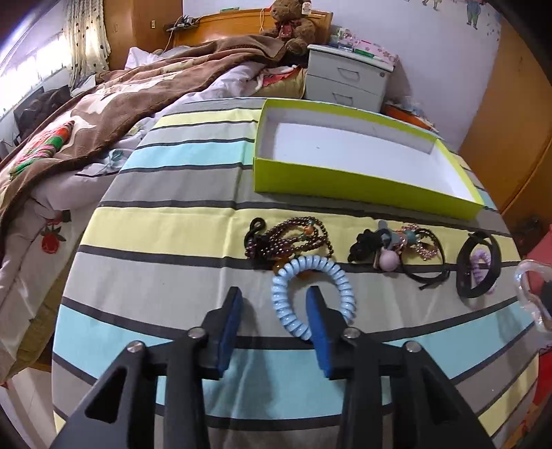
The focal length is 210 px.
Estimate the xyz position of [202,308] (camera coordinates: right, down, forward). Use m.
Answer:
(-0.044, 0.044, 0.121)

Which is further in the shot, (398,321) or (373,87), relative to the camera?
(373,87)

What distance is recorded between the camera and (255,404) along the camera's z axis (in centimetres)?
9.1

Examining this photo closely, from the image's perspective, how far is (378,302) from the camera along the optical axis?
129 millimetres

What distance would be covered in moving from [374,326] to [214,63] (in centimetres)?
96.1

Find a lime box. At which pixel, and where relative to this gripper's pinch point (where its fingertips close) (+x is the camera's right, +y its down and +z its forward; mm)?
(362, 186), offset (74, -77, 31)

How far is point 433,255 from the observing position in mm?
154

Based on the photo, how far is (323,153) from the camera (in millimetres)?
215

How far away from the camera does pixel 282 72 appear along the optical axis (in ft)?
2.54

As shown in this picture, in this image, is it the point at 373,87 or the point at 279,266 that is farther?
the point at 373,87

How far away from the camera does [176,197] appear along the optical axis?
171 millimetres

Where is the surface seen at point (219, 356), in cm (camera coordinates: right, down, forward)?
(-2.0, 4.4, 6.8)

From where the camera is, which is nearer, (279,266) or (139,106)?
(279,266)

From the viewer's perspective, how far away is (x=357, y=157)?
21.8 cm

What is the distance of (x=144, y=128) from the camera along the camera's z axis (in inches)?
14.36

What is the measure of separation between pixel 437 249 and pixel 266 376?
0.594ft

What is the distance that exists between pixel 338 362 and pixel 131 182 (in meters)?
0.23

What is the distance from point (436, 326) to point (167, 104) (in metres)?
0.65
